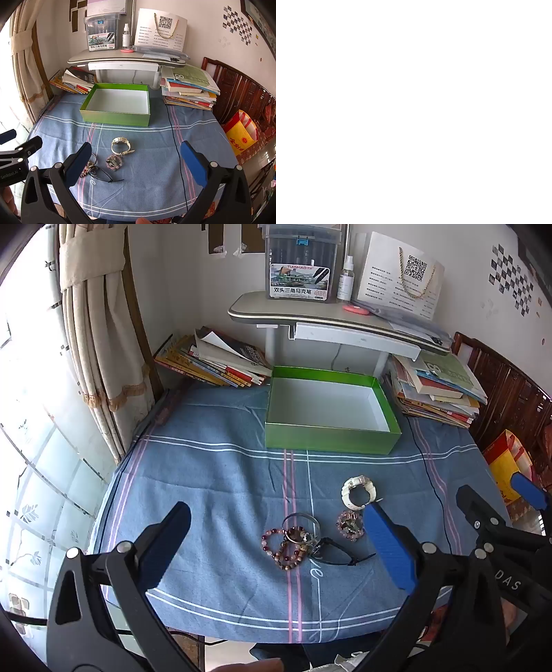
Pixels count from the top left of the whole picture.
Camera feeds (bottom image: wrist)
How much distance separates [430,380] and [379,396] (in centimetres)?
14.9

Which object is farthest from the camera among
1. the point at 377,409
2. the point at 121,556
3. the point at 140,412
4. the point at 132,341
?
the point at 377,409

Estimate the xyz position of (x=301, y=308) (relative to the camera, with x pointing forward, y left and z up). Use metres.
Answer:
(0.333, -0.048, 0.248)

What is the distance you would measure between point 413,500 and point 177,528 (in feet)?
1.420

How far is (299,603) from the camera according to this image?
0.248 m

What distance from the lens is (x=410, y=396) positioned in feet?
1.487

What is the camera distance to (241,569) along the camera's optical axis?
28.1cm

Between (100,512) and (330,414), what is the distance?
0.570m

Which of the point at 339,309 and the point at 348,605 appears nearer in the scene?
the point at 348,605

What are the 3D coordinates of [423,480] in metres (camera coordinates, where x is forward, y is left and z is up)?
(0.389, -0.333, -0.084)

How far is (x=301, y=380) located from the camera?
21.02 inches

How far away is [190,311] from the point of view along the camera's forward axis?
1.667ft

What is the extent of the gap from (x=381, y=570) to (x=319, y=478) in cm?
21.0

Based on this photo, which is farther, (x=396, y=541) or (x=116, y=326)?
(x=116, y=326)

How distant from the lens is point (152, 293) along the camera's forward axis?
0.380 meters

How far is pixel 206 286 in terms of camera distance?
45.5 centimetres

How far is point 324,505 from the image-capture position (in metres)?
0.358
